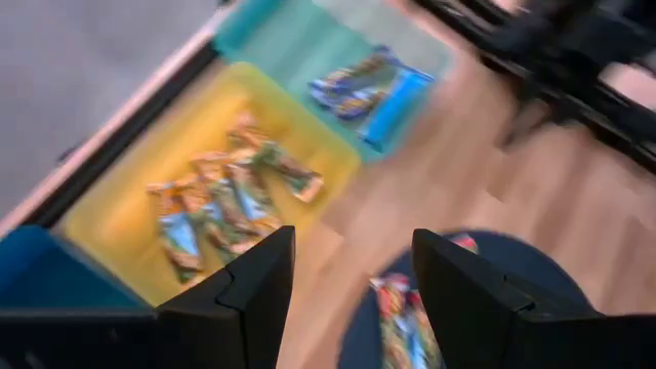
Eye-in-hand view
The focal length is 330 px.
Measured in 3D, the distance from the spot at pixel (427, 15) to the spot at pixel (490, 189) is 29.0 cm.
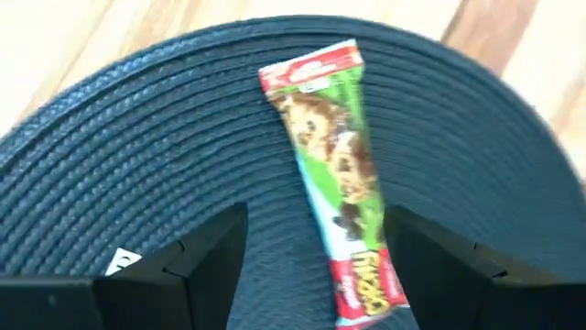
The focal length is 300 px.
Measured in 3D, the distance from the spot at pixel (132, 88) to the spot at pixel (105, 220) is 5.6 cm.
